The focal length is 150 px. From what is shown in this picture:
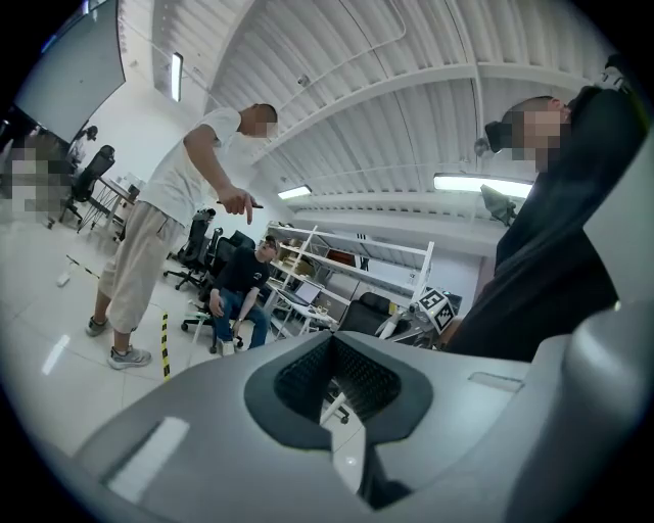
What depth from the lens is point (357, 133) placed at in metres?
1.685

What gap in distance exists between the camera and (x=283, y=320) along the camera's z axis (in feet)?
8.427

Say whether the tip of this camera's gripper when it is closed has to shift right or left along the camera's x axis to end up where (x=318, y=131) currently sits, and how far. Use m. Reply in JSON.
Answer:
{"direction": "left", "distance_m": 0.163}

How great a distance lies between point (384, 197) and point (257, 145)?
2.853m

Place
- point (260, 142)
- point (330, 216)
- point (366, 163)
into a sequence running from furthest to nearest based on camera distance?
point (330, 216), point (260, 142), point (366, 163)

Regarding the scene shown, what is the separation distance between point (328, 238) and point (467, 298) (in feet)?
9.856

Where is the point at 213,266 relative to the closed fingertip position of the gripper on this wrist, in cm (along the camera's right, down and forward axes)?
(-120.8, 2.1, 127.3)

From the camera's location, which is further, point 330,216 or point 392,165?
point 330,216

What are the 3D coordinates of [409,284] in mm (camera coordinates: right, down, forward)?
(875, 279, 1557)

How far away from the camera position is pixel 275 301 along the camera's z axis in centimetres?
222.1

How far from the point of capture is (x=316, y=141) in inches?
82.61

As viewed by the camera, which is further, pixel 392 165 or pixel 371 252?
pixel 371 252

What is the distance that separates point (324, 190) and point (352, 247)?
159.9cm

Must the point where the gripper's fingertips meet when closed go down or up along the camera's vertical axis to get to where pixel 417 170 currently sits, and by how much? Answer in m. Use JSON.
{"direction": "up", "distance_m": 1.259}

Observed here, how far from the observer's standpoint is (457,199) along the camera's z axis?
1715 mm

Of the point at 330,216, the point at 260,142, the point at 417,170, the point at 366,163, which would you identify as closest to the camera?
the point at 417,170

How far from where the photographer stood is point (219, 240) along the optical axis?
1.465 m

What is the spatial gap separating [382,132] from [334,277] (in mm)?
3509

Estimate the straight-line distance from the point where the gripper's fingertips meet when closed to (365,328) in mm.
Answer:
1549

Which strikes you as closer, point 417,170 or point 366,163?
point 417,170

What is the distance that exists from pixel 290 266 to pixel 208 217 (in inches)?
65.20

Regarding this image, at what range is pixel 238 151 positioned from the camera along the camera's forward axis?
9.739 ft

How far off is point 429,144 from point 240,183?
3.841 meters

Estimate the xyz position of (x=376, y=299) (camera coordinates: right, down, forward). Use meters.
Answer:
(0.514, 0.442, 1.593)

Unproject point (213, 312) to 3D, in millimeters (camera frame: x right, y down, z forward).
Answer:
(-900, 414, 1002)

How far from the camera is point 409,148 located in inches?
60.29

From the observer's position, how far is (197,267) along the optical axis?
6.214 feet
